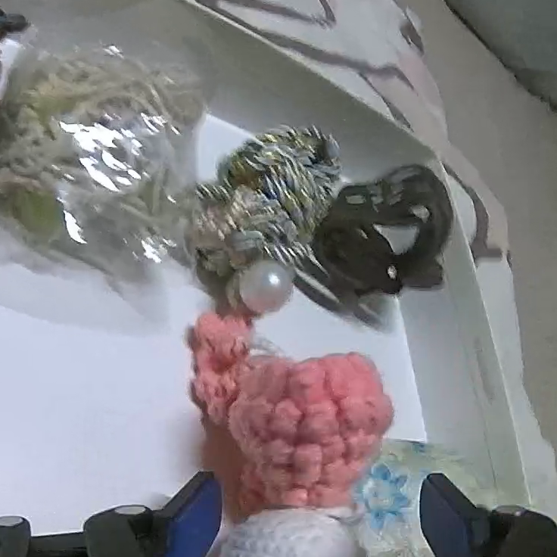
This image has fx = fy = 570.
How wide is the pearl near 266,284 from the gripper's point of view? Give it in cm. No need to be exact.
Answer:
Close to 2 centimeters.
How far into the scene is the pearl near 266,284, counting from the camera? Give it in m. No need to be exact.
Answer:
Around 0.20 meters.
